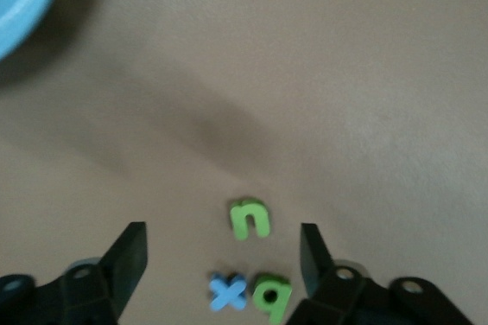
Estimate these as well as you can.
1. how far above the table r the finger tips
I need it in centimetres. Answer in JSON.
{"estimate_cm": 5.7}
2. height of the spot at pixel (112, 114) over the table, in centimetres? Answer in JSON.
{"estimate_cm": 0.0}
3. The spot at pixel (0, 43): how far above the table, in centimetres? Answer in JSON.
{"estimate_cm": 2.0}
